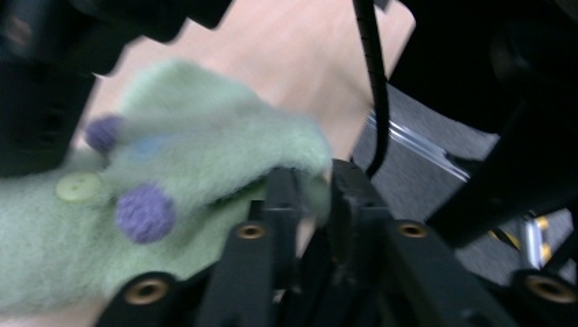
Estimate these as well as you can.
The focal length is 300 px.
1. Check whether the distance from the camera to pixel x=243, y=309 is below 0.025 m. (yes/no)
No
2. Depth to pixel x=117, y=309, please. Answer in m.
Around 0.050 m
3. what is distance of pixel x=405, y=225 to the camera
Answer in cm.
Around 6.9 cm
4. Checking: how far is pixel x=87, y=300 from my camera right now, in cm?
Around 10.6 cm
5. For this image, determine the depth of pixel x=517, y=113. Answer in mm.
Around 245 mm
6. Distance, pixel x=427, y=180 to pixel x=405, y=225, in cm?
Around 119.7 cm
